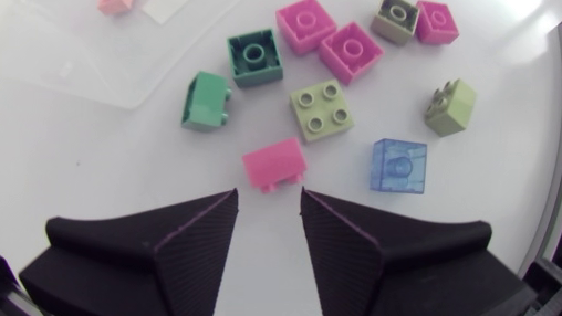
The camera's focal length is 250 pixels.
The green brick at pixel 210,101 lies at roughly 13.7cm from the camera.
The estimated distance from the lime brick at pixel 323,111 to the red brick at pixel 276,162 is 4.4cm.
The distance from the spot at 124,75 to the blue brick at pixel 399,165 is 21.8cm.
